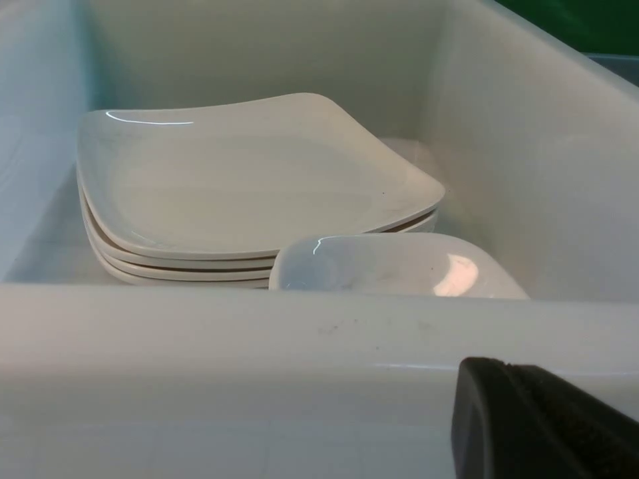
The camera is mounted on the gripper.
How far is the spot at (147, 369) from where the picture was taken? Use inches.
~5.1 inches
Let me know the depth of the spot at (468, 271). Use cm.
~32.0 centimeters
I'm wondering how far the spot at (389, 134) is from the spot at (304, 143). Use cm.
~14.7 centimeters
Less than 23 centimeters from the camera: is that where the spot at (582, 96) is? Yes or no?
No
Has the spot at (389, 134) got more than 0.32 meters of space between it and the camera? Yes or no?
Yes
